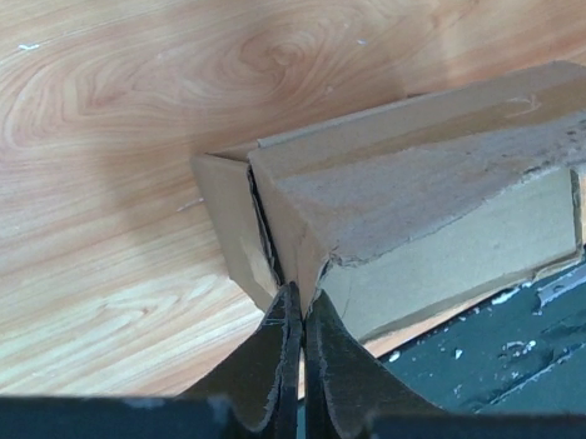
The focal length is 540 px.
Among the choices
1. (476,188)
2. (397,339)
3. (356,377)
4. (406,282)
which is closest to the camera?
(356,377)

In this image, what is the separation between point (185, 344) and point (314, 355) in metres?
0.17

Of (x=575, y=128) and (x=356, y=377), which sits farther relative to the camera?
(x=575, y=128)

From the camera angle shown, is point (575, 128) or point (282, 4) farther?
point (282, 4)

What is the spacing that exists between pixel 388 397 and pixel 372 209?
44 mm

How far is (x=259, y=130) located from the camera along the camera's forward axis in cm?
24.9

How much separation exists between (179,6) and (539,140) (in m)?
0.16

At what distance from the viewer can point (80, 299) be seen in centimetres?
23.3

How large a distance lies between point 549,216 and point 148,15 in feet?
0.56

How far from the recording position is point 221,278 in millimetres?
254

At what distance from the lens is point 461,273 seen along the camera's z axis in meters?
0.17

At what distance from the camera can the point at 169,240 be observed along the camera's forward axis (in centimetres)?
24.3

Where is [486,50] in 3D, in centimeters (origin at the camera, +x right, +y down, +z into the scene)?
(10.3, -9.0, 28.6)

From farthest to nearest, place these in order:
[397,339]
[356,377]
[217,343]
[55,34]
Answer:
[397,339]
[217,343]
[55,34]
[356,377]

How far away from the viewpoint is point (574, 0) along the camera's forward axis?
30.1 cm

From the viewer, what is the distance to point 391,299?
15.8cm

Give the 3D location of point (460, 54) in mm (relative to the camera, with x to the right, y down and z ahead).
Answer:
(87, -86, 280)

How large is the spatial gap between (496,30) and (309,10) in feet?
0.35

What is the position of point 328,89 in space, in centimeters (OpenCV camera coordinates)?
(1.7, -6.1, 25.7)

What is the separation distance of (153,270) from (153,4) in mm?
112

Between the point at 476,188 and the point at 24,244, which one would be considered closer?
the point at 476,188

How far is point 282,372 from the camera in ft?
0.29

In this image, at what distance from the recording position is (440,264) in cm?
16.2
